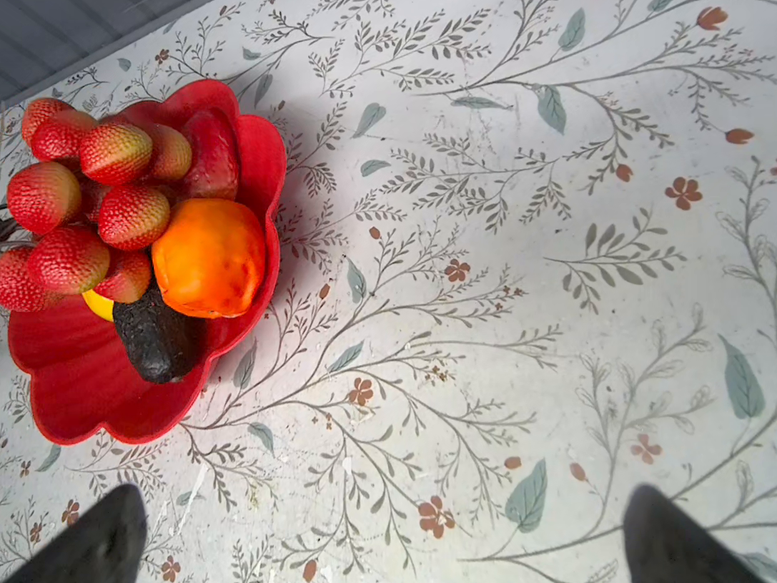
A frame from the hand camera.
(1) Guess how far the avocado is from the lens. Tell me briefly.
Solution: Estimated at 31.5 cm.
(2) Is the fruit bowl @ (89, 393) left or right of the gripper, and by how much? Tell me briefly.
Solution: 21.7 cm left, roughly.
(3) Where does the avocado sit laterally compared with the fingertips? Tell me briefly.
Solution: Best guess: 15.1 cm left.
(4) Relative to the hand, does the large orange fall on the left or right? Tell me briefly.
Solution: Left!
(5) I want to know the distance between the gripper fingertips and the strawberry @ (70, 259). Tell me briefly.
Solution: About 24.9 cm.
(6) At what distance from the camera does the fruit bowl appear? Tell me briefly.
Solution: I'd say 34.1 cm.
